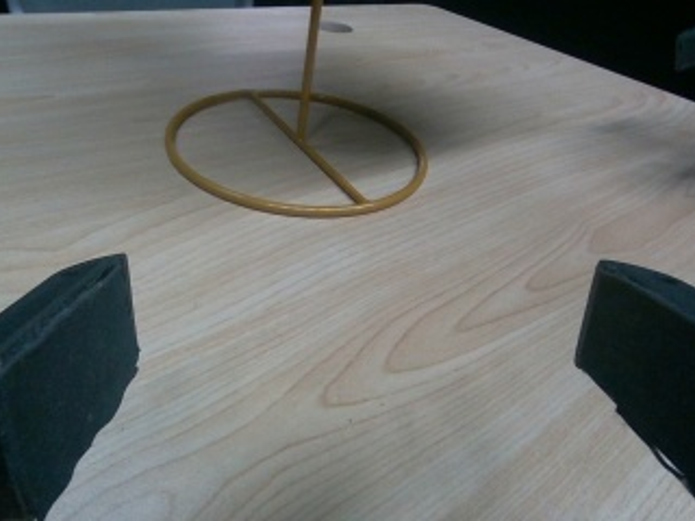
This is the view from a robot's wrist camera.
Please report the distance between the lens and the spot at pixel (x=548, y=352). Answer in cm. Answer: 19 cm
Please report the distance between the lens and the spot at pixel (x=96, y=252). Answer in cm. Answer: 19 cm
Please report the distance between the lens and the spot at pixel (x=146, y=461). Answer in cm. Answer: 13 cm
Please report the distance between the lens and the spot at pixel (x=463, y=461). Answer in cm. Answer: 15 cm
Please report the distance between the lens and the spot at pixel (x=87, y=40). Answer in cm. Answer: 39 cm
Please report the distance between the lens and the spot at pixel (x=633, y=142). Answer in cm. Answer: 40 cm
